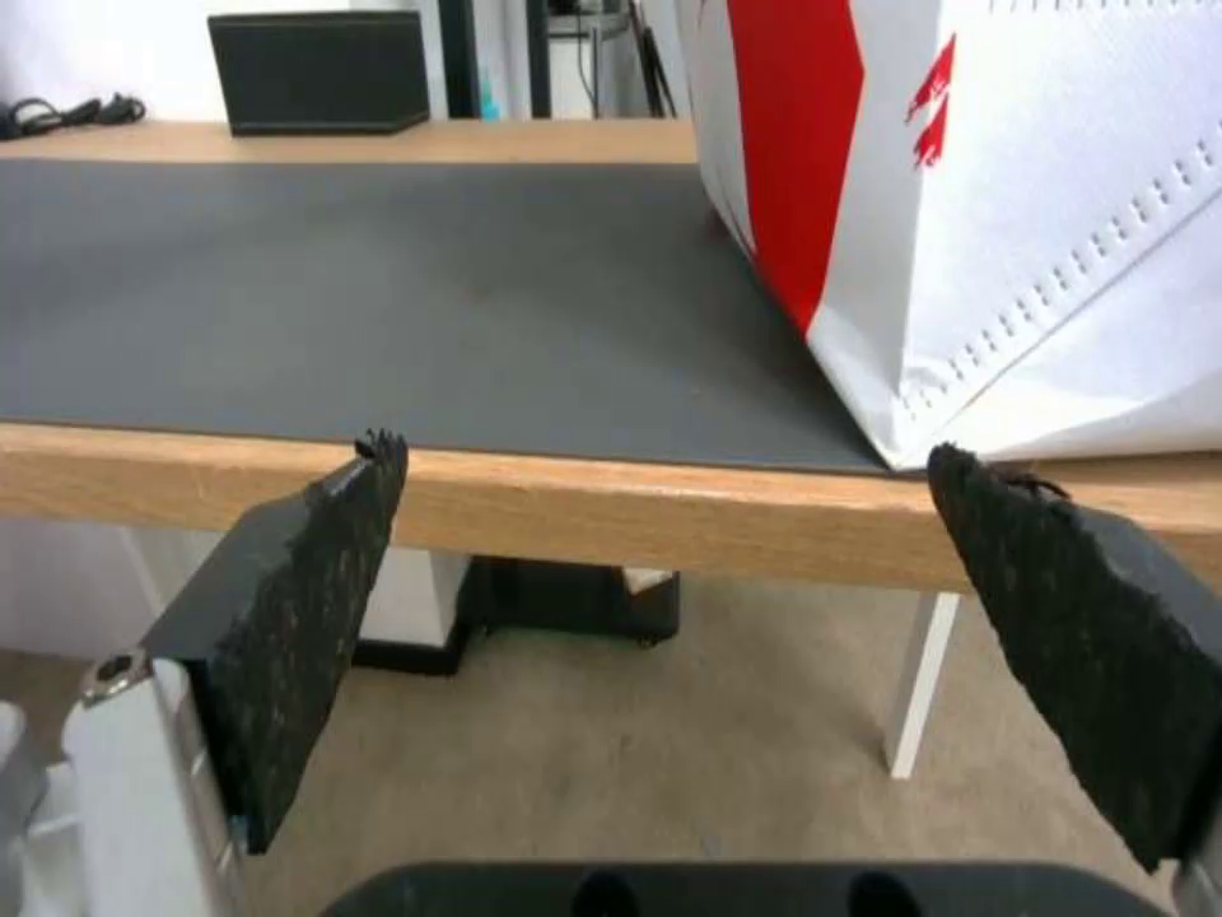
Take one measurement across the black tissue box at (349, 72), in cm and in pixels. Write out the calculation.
Actual span ≈ 22.8 cm
Endpoints: (218, 74), (423, 71)
Span in the image = √((423 − 218)² + (74 − 71)²) = 205 px
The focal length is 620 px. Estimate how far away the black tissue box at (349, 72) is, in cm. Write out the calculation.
Depth = focal length × actual span / span in the image = 620 × 22.8 / 205 = 69.0 cm
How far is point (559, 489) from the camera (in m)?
0.218
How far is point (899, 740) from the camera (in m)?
1.028
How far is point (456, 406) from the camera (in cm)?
25.0
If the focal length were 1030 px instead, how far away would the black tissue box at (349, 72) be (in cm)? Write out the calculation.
Depth = focal length × actual span / span in the image = 1030 × 22.8 / 205 = 114.6 cm
